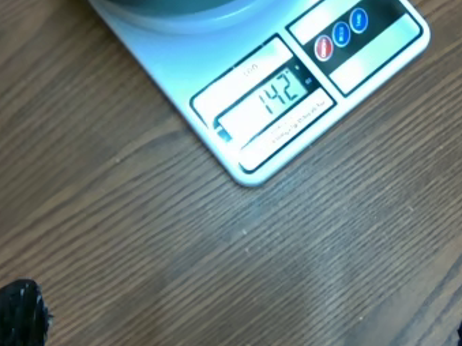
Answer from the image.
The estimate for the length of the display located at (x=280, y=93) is 0.052 meters.
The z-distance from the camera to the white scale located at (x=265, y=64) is 0.260 meters.
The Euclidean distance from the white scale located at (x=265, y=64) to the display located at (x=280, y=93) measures 0.019 meters.
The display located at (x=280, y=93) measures 0.021 meters across.
